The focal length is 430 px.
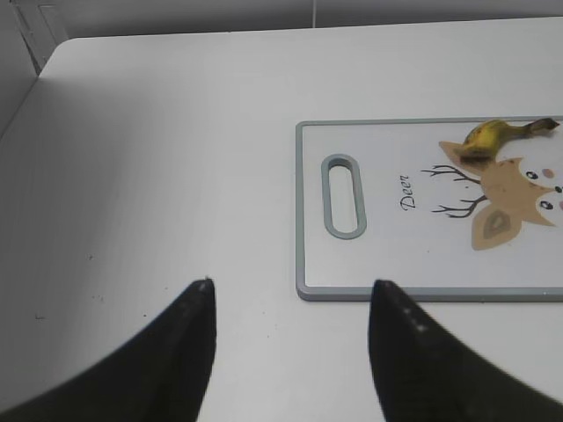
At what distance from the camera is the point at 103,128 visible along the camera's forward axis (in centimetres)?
52.8

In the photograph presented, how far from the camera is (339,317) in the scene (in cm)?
36.1

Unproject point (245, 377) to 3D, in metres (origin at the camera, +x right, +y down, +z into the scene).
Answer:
(-0.030, 0.138, 0.333)

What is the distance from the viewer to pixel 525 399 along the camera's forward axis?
6.6 centimetres

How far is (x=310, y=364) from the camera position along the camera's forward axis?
337 mm

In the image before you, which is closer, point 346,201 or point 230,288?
point 230,288

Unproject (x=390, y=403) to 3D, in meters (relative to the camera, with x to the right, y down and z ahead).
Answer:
(0.024, 0.047, 0.101)

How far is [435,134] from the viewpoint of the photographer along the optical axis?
1.612 ft

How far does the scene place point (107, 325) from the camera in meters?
0.364

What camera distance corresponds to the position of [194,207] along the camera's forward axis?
44.3 cm

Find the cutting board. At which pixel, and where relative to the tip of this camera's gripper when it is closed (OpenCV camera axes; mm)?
[303, 220], offset (17, -11, 303)

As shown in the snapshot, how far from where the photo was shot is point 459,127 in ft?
1.636

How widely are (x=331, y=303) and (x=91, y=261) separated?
22.5cm

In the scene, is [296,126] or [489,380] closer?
[489,380]

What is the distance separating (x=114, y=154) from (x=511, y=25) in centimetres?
58.8

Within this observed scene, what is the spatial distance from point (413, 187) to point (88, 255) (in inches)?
12.78

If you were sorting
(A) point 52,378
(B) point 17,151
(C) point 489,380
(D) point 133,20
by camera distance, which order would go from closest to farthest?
(C) point 489,380 < (A) point 52,378 < (B) point 17,151 < (D) point 133,20

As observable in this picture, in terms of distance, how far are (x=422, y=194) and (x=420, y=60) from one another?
0.820ft
